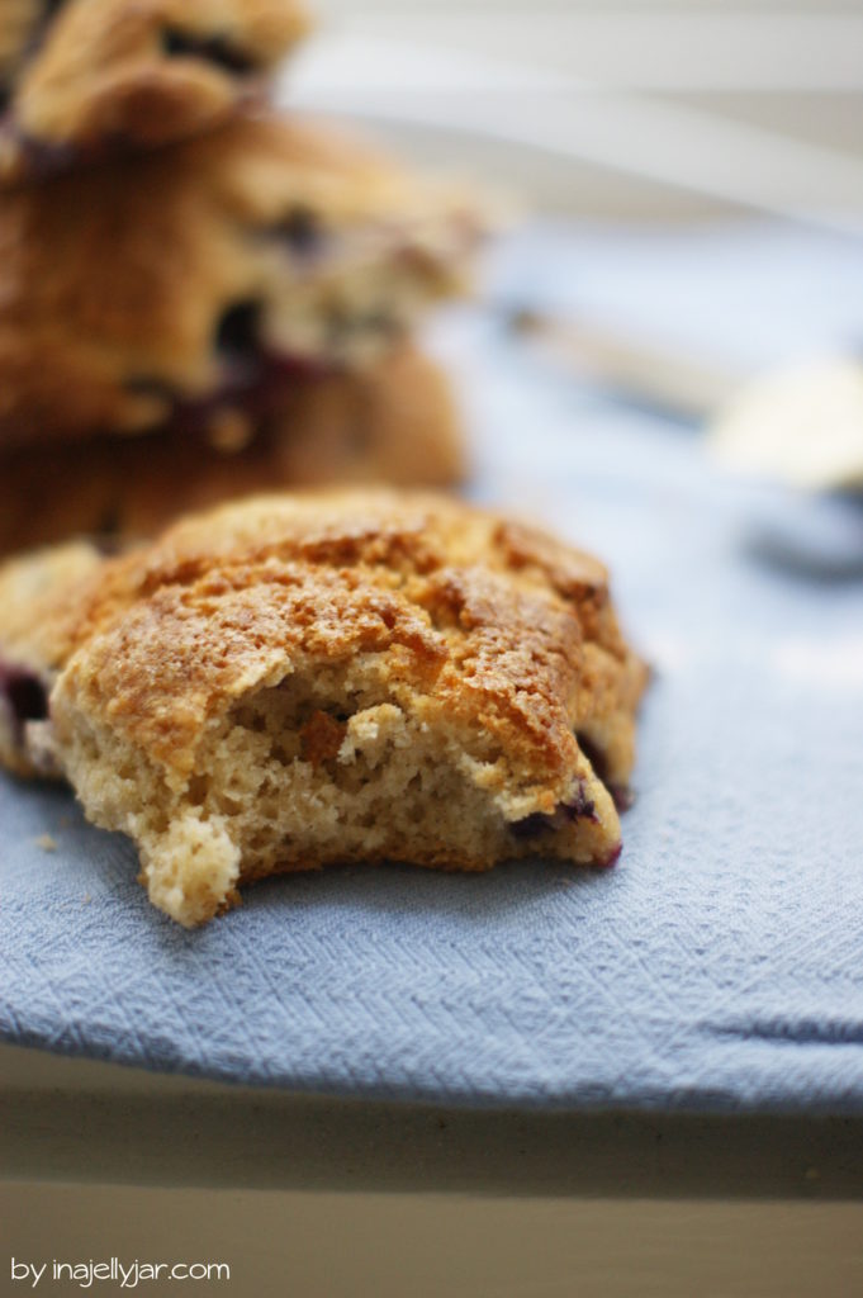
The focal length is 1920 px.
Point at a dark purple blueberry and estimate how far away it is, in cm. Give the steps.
Position in the image: (208, 51)
Endpoints: (162, 37), (257, 66)
Apparent span = √((257 − 162)² + (66 − 37)²) = 99 px
Real span ≈ 1.3 cm
Distance = focal length × real span / apparent span = 1920 × 1.3 / 99 = 25.2 cm
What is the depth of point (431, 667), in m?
0.19
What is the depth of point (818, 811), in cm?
20.3
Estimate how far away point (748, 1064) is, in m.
0.17
